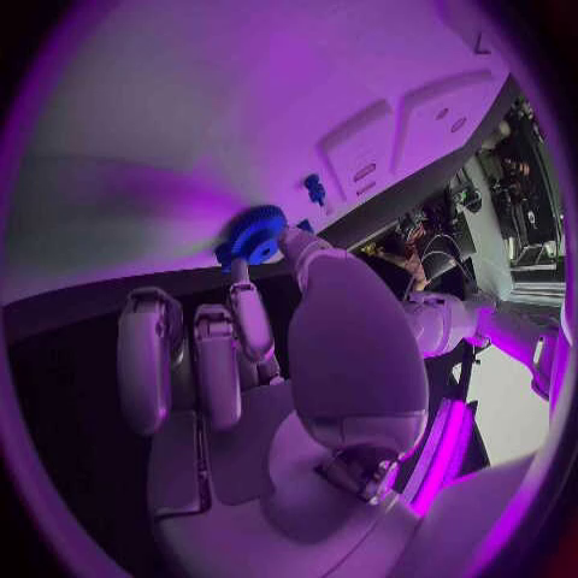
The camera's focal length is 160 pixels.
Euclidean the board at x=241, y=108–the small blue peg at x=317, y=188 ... 8 cm
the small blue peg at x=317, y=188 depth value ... 12 cm
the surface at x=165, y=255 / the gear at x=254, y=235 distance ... 8 cm
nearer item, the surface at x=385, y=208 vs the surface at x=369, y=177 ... the surface at x=369, y=177
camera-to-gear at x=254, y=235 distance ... 14 cm
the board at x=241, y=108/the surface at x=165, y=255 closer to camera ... the board at x=241, y=108
